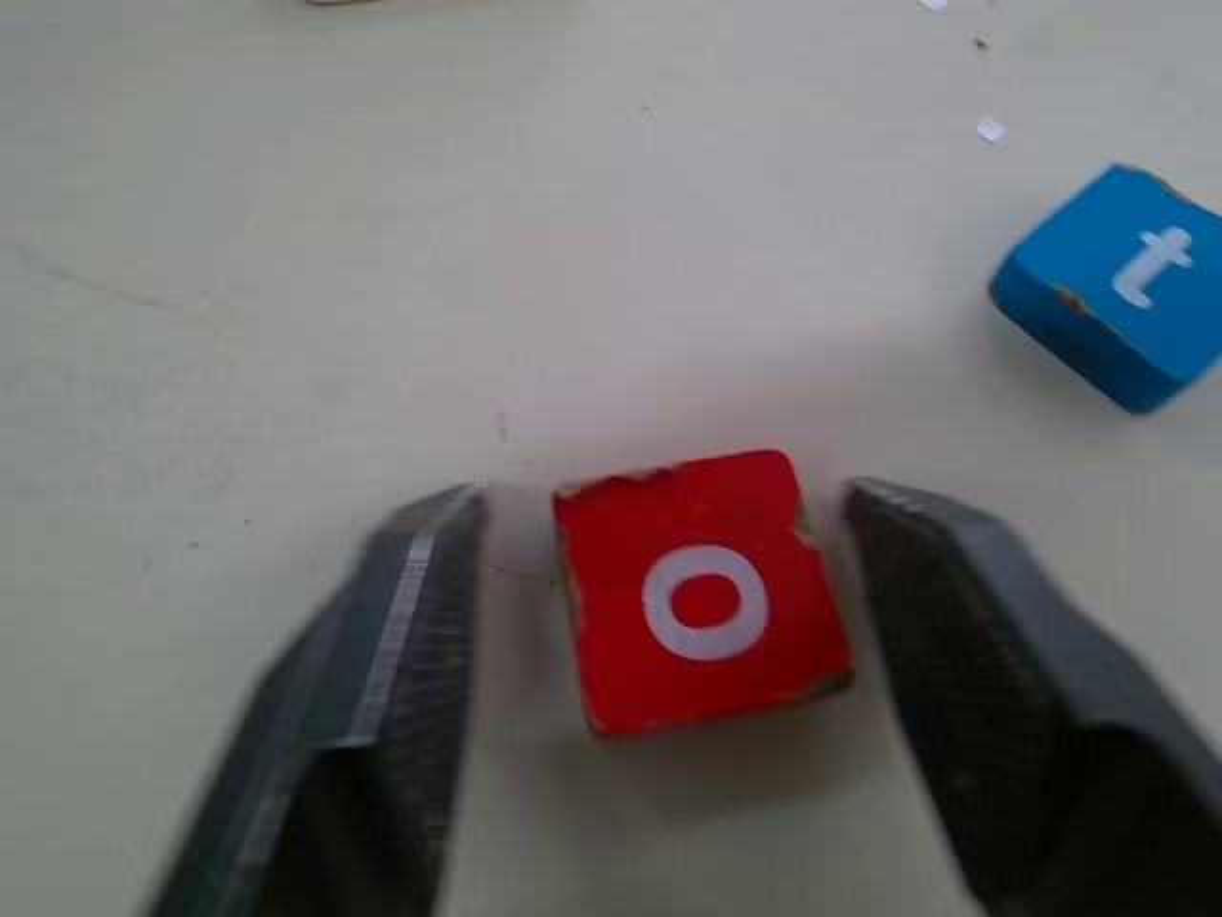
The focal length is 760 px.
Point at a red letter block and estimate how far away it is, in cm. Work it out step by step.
Position in the image: (707, 619)
Edges: (679, 464), (725, 716)
Apparent size = √((725 - 679)² + (716 - 464)²) = 256 px
Real size ≈ 3.2 cm
Distance from the camera = focal length · real size / apparent size = 760 · 3.2 / 256 = 9.5 cm
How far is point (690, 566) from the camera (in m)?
0.10
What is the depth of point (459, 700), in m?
0.09
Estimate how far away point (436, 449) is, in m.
0.11
